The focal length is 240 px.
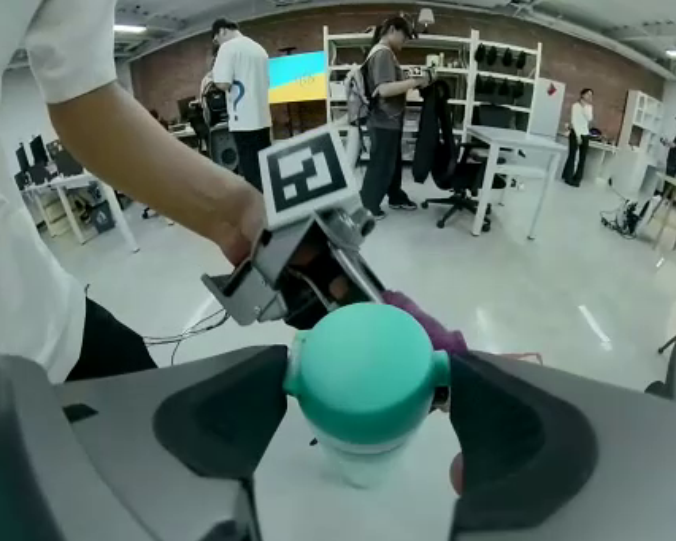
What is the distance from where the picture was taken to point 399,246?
1.670 metres

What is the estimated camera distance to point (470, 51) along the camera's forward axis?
2076 millimetres

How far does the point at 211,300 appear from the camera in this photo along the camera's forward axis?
4.632 feet

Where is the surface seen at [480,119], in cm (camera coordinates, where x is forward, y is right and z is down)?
(249.5, 189.7, -199.1)

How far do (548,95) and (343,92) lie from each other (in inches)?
120.10

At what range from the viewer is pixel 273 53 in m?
3.068

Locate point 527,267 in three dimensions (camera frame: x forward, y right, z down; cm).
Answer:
(135.4, 127.6, 1.9)

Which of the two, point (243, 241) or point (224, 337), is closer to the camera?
point (243, 241)

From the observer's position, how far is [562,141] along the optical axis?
2.526 meters

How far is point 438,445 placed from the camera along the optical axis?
0.713 meters

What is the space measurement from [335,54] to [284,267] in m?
4.148

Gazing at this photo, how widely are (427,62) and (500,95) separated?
3.761 ft

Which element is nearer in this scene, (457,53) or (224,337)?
(224,337)

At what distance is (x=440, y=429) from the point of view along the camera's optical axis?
0.752 metres

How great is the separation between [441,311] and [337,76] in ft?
11.526

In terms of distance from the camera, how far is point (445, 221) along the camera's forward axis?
1.892m

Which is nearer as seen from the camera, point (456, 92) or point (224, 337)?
point (224, 337)

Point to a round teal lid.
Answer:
[361,373]
